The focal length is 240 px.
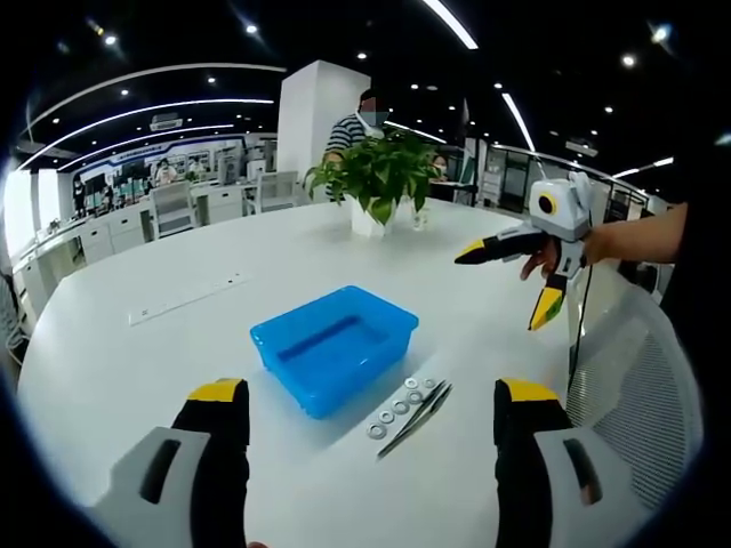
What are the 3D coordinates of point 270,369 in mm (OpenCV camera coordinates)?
(-115, 108, 245)

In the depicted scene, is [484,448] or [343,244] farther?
[343,244]

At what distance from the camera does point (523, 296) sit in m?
0.458

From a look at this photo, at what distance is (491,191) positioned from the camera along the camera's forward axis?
5556mm

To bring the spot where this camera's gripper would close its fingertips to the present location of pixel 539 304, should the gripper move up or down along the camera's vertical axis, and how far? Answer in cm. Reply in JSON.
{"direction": "up", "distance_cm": 2.6}

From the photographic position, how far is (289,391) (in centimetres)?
21.6

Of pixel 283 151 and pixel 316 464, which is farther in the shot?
pixel 283 151

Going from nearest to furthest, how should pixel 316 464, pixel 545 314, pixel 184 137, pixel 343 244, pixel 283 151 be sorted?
pixel 316 464 < pixel 545 314 < pixel 343 244 < pixel 283 151 < pixel 184 137

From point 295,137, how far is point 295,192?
1.144 m

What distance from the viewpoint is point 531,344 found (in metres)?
0.316

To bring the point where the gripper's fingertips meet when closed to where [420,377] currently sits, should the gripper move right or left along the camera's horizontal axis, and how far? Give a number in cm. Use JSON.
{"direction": "right", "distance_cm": 5.7}

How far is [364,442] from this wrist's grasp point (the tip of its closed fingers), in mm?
122

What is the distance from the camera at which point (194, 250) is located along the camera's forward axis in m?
0.580

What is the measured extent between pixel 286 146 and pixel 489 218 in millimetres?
3193

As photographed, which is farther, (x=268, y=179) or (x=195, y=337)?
(x=268, y=179)

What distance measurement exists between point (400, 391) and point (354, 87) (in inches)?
156.65

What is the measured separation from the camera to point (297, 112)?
9.198ft

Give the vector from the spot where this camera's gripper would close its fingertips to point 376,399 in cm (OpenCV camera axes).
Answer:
(0.2, 7.5, 12.1)

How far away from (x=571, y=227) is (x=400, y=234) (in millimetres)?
615

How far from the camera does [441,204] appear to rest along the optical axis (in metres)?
1.543

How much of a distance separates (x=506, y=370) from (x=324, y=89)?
3.647 m

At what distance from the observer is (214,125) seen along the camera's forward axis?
4.038 m

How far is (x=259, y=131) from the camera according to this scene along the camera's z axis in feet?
15.954

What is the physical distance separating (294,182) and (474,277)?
2516 mm

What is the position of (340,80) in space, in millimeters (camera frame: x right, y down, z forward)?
(-436, -2843, 2663)

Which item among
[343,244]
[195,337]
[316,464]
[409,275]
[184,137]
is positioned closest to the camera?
[316,464]

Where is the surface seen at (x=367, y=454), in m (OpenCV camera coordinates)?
(-0.003, 0.163, 0.174)
